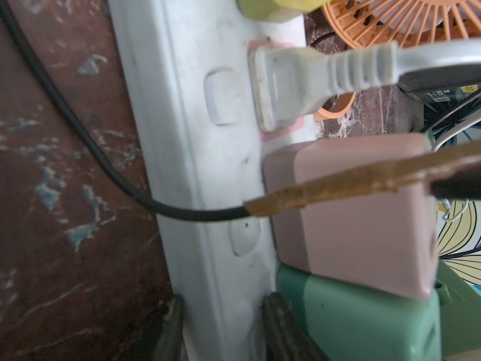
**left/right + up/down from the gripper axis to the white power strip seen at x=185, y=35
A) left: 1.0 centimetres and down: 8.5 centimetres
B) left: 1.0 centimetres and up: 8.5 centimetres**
B

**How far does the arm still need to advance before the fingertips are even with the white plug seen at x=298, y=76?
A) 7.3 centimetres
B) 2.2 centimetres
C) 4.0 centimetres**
B

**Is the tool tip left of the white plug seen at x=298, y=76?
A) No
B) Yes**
B

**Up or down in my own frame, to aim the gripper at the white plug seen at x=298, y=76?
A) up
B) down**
A

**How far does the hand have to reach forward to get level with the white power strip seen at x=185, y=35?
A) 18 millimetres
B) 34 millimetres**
A

